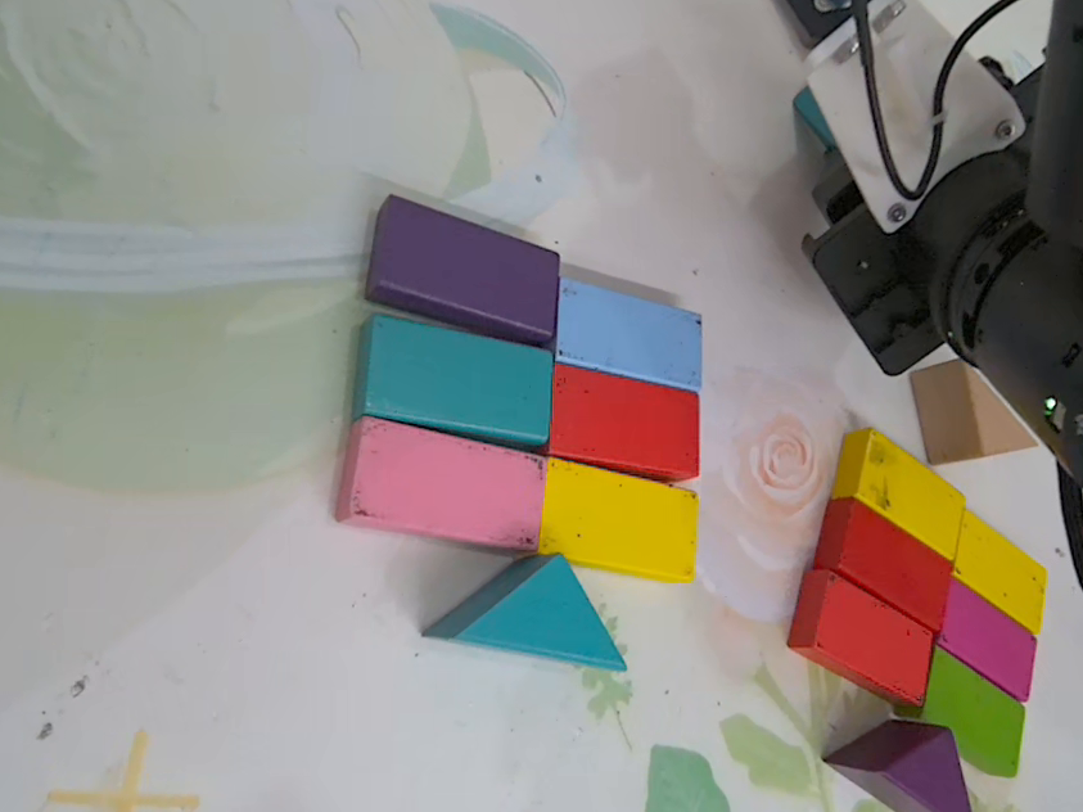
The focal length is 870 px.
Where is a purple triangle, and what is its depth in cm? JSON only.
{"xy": [901, 763], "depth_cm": 31.3}
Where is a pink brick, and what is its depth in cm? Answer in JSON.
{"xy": [429, 485], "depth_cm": 25.6}
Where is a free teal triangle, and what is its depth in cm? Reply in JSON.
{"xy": [532, 613], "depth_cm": 24.9}
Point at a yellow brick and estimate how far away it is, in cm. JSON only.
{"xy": [618, 522], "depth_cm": 28.7}
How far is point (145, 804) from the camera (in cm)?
21.7
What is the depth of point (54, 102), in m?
0.238
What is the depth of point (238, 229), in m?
0.256
